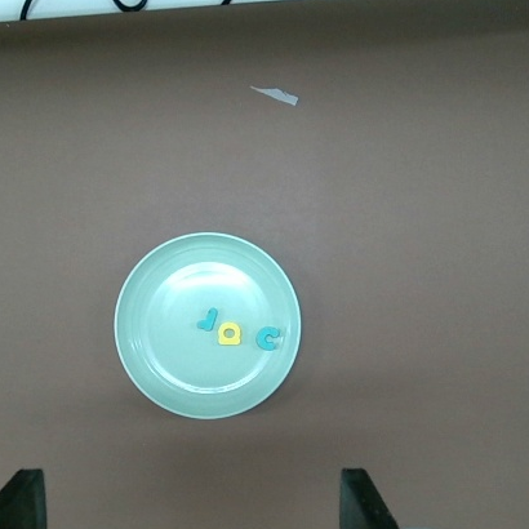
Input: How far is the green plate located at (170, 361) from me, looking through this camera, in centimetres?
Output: 54.5 centimetres.
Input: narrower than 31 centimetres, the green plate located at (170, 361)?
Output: Yes.
